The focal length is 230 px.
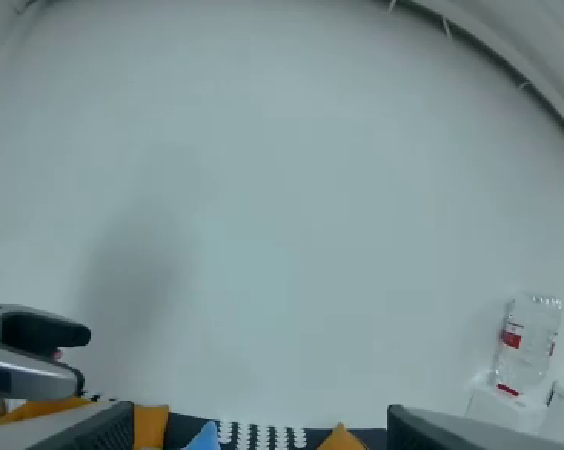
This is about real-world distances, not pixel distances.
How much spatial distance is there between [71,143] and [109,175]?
28.2cm

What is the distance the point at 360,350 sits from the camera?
0.767 meters

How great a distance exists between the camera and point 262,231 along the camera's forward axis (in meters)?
0.807

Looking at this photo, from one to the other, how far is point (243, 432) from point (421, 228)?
1.060m

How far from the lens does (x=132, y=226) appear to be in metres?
0.745

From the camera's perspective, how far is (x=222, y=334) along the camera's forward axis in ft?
2.329

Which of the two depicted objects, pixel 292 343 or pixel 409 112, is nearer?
pixel 292 343

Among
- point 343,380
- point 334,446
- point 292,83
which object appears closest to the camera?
point 334,446

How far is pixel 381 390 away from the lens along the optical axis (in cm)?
74.5

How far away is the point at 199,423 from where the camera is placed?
590 millimetres

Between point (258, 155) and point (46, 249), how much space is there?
3.024ft

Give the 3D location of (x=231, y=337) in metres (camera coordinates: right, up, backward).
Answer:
(-0.171, -0.379, -0.712)

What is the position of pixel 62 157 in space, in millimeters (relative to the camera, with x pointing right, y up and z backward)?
(-895, 351, -756)

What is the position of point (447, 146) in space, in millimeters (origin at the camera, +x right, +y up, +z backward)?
(781, 406, -1032)

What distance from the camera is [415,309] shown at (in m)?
0.835

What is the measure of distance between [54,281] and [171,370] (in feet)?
1.978

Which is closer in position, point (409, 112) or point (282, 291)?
point (282, 291)

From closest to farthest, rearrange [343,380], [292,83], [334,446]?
[334,446] < [343,380] < [292,83]

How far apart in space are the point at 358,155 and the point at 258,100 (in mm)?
438

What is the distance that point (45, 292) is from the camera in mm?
629

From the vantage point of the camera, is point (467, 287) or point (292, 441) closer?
point (292, 441)

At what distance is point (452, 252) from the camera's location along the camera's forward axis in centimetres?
91.5

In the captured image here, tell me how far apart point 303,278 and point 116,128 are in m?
0.946
